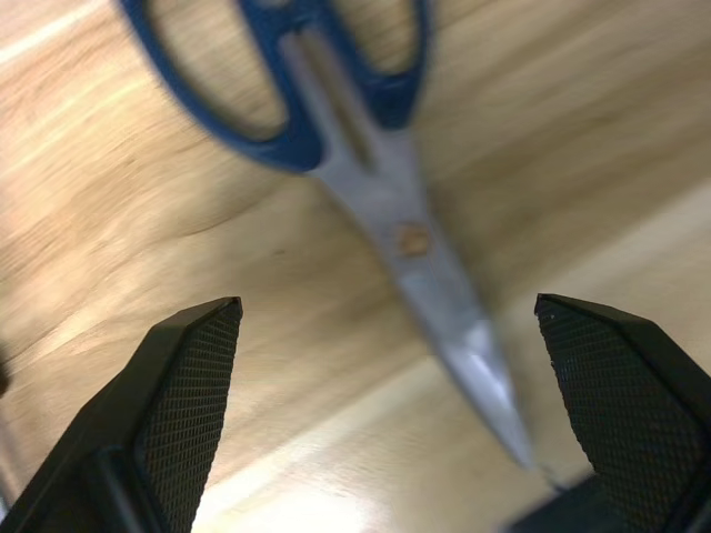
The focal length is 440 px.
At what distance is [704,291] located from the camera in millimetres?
138

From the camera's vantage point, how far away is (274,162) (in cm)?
12.7

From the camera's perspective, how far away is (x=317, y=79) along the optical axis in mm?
125

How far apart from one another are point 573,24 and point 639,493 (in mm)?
131

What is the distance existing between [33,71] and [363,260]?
11.5 cm

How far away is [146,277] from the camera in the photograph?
0.134 meters

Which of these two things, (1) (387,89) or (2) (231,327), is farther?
(1) (387,89)

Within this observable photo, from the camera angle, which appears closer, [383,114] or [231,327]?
[231,327]

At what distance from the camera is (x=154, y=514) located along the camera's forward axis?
0.060 meters

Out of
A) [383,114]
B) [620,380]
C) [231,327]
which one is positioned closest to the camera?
[620,380]

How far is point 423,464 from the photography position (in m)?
0.139

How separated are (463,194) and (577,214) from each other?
0.037 m

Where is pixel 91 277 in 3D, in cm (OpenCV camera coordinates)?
(-8.1, 0.2, 13.4)

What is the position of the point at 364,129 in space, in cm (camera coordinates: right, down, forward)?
(0.3, -4.0, 12.5)

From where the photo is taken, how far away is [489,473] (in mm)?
139

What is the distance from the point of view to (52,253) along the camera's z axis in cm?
13.3

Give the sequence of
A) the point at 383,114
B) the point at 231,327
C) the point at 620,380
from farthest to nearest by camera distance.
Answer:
1. the point at 383,114
2. the point at 231,327
3. the point at 620,380

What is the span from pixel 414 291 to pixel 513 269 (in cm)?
3.1

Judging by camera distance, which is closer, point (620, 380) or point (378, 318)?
point (620, 380)

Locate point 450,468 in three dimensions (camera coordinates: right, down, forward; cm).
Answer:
(3.0, 6.4, 13.9)

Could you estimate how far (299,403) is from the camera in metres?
0.139

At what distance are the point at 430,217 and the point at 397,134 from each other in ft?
0.084

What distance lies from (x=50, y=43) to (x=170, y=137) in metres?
0.045
